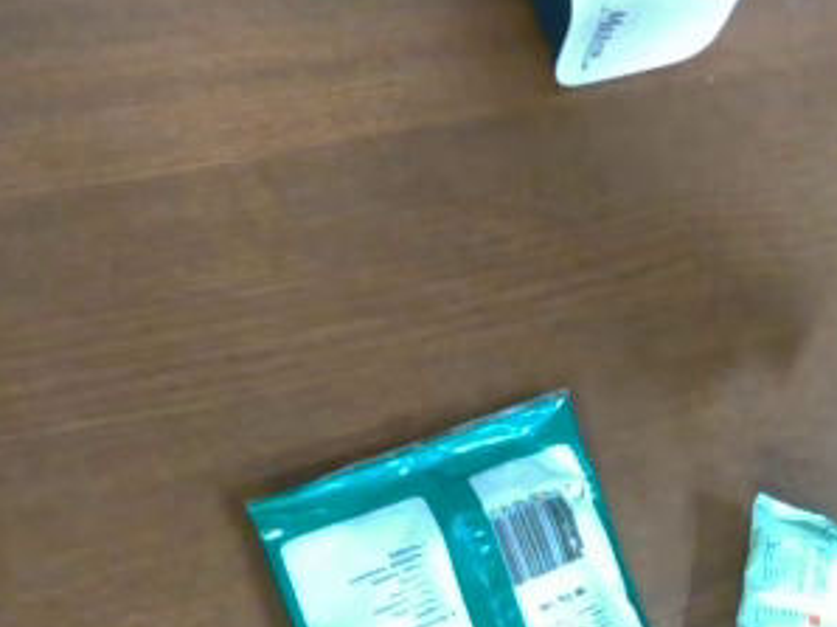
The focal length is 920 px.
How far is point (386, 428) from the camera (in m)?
0.385
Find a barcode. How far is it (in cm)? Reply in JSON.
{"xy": [537, 527], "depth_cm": 36.8}
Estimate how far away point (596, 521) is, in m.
0.378
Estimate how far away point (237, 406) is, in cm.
37.6
